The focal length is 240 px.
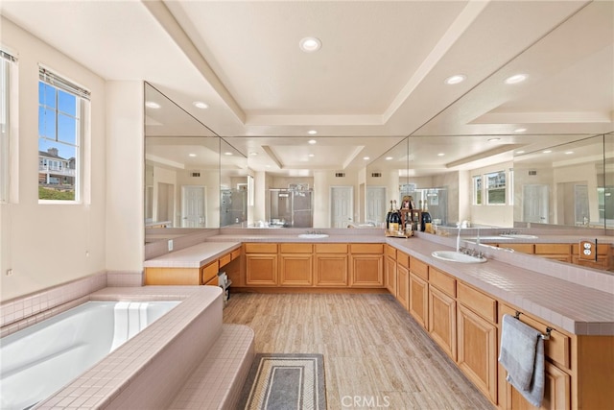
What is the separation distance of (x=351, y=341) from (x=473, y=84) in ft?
8.59

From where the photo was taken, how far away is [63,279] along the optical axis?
1786 mm

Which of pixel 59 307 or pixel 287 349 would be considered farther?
pixel 287 349

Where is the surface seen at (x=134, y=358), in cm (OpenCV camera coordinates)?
(-83, 74, 116)

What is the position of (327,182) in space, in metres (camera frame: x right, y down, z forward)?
(0.44, -0.47, 5.14)

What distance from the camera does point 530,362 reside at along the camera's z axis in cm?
115

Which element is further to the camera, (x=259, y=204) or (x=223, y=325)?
(x=259, y=204)

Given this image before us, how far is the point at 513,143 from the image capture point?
212 centimetres

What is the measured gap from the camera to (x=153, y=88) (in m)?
2.27

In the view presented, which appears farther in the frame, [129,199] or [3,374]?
[129,199]

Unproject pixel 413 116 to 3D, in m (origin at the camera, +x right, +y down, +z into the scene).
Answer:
(1.27, -1.06, 2.88)

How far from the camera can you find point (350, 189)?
5004 mm

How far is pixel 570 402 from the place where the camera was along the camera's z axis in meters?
1.05

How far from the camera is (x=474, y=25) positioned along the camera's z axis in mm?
1448

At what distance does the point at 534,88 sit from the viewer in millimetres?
2045

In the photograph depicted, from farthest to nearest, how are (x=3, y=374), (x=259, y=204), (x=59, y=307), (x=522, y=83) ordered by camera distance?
(x=259, y=204) > (x=522, y=83) > (x=59, y=307) > (x=3, y=374)

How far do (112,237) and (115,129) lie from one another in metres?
0.97

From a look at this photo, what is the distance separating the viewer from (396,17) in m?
1.58

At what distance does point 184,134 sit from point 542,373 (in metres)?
3.65

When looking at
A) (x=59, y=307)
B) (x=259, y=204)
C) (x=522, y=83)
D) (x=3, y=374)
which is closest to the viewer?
(x=3, y=374)

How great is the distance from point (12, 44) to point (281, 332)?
2959 millimetres

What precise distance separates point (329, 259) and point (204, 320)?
2.12 m

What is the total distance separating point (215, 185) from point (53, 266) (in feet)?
7.10
